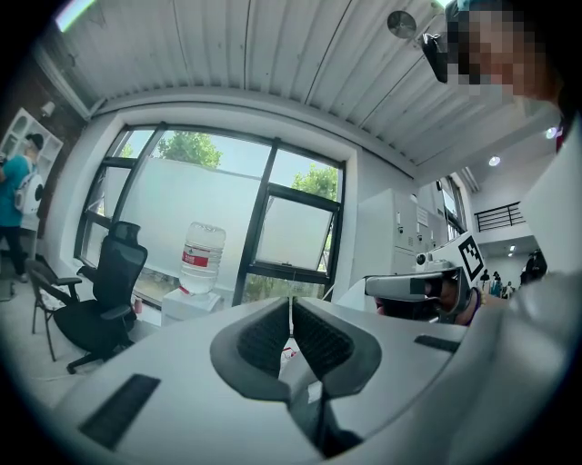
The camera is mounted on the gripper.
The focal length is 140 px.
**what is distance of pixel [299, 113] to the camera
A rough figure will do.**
1.3 metres.

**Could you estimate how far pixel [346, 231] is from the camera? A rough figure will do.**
1.5 metres.

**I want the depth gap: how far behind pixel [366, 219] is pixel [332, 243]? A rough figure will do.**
0.3 metres.

